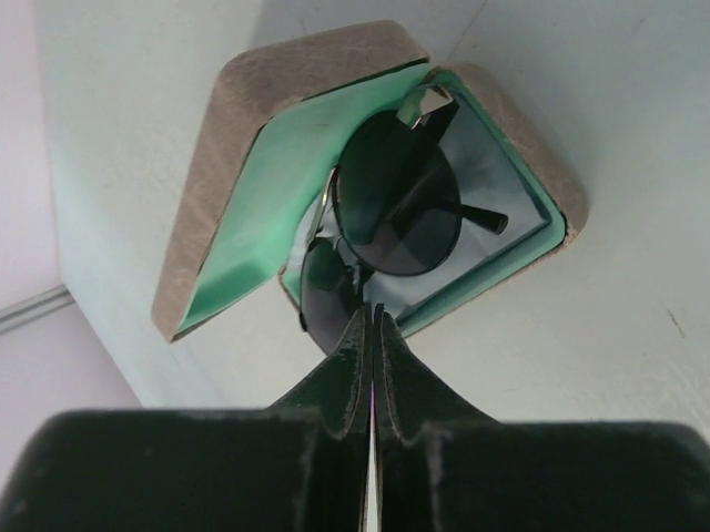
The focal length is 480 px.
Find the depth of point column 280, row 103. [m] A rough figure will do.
The camera is 0.10 m from point column 280, row 103.
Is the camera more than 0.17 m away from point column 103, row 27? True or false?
true
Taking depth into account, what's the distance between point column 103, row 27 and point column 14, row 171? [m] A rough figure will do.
About 0.29 m, straight-line.
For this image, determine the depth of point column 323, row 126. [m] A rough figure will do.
Point column 323, row 126 sits about 0.14 m away.
